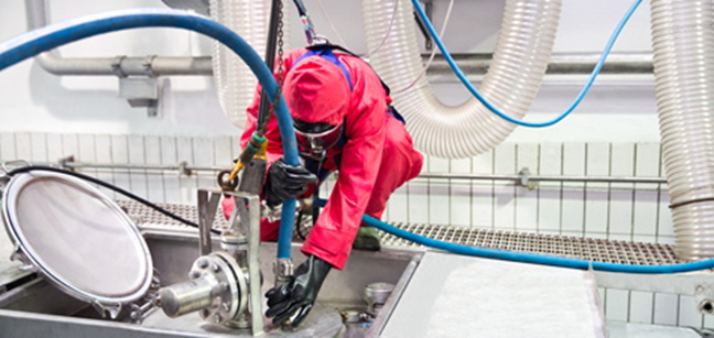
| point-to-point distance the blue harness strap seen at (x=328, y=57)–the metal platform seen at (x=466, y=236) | 1.22 m |
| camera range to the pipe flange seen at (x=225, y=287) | 2.19 m |
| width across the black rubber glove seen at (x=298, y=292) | 0.12 m |
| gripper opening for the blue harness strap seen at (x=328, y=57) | 0.04 m |
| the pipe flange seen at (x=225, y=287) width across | 0.22 m |
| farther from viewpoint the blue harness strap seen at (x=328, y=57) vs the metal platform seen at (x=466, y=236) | the metal platform |
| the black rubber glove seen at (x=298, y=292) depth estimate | 2.42 m |
